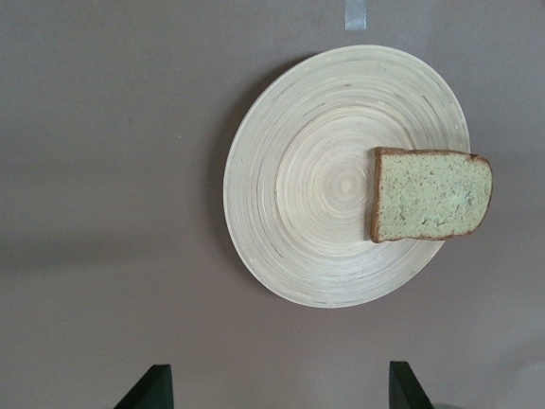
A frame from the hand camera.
**need to line up on the bread at pixel x=431, y=193, how much each way
I need it in mm. Reply in plain English.**
Getting the TCP in line with the bread at pixel x=431, y=193 takes 161 millimetres to the right and 83 millimetres up.

**need to line up on the plate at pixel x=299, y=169, how much each way
I need it in mm. Reply in plain English.**
Getting the TCP in line with the plate takes 3 millimetres to the right and 109 millimetres up.

**How far in front of the end effector tip, along its axis, is the plate in mm? Reply in plain English.**
The approach-axis offset between the TCP and the plate is 258 millimetres.

